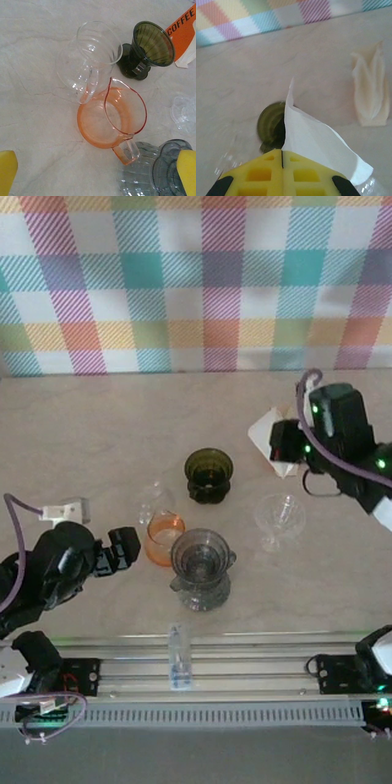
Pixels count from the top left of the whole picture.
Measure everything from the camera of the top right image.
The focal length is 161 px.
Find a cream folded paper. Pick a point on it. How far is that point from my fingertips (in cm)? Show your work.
Where the fingertips would meet: pixel (282, 159), depth ≈ 9.3 cm
Cream folded paper: pixel (371, 94), depth ≈ 29.5 cm
Ahead = object depth - fingertip depth = 29.5 - 9.3 = 20.2 cm
Right of the fingertips ≈ 16.8 cm
Down from the fingertips ≈ -4.3 cm
Total distance = √(ahead² + right² + down²) = √(20.2² + 16.8² + (-4.3)²) = 26.6 cm
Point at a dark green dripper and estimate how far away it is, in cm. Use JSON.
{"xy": [271, 125], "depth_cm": 38.2}
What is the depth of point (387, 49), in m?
0.393
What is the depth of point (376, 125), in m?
0.338
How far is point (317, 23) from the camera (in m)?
0.518
